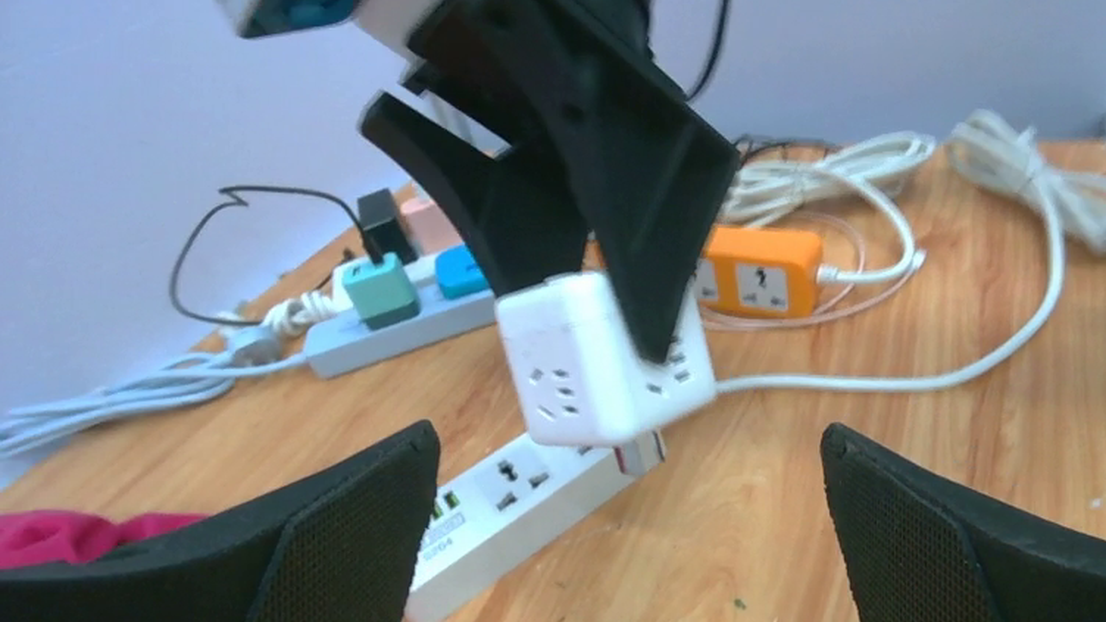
Input: Would the teal adapter @ [378, 287] turn out narrow enough for fingers spreading to 70 mm?
A: Yes B: No
Output: A: Yes
Input: Could you check if the magenta cloth @ [49, 535] is to the left or right of the white adapter @ [599, 396] in this image?
A: right B: left
Output: B: left
Input: Quick one: is the teal adapter @ [378, 287] farther from the lens than the magenta cloth @ [49, 535], or closer?
A: closer B: farther
Output: B: farther
Input: Imagine the robot picked up the teal adapter @ [378, 287] and placed it at the white adapter @ [599, 396]. Would it have moved the object closer to the camera or farther from the camera?
A: closer B: farther
Output: A: closer
Input: Which way across the photo must the teal adapter @ [378, 287] be dragged so that it reaches the magenta cloth @ [49, 535]? Pick right or left.
A: right B: left
Output: B: left
